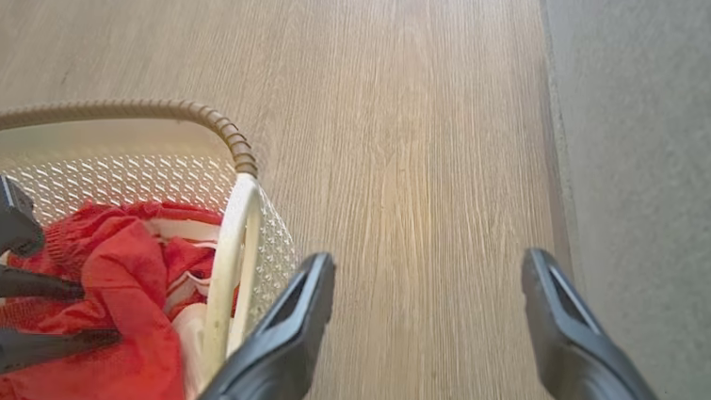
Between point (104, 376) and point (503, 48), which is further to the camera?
point (503, 48)

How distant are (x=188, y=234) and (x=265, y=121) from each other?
158mm

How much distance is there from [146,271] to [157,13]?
1.243ft

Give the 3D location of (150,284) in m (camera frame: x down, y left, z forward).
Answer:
(0.059, 0.142, 0.350)

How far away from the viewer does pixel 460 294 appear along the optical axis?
14.44 inches

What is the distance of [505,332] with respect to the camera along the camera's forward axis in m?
0.35

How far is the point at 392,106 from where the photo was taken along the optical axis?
0.46 meters

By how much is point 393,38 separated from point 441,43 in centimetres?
5.3

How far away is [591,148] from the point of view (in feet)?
0.75

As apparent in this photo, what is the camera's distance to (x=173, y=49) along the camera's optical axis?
0.56 meters

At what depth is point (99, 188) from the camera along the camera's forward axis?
0.36 m

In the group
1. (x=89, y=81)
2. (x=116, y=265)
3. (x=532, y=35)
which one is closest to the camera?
(x=116, y=265)

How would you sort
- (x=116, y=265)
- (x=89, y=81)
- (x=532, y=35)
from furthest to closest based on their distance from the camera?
(x=89, y=81) → (x=532, y=35) → (x=116, y=265)

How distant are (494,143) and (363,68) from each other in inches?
6.38

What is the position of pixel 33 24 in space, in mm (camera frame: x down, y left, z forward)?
(-225, 410, 644)

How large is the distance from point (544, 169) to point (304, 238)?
220mm

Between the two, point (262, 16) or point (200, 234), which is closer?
point (200, 234)

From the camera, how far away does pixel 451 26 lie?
48.6cm

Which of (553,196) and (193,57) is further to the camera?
(193,57)

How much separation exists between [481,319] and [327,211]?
0.535ft

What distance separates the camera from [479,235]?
15.10 inches

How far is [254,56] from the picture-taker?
526 millimetres

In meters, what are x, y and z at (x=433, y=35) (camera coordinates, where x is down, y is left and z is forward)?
(-0.174, -0.083, 0.485)
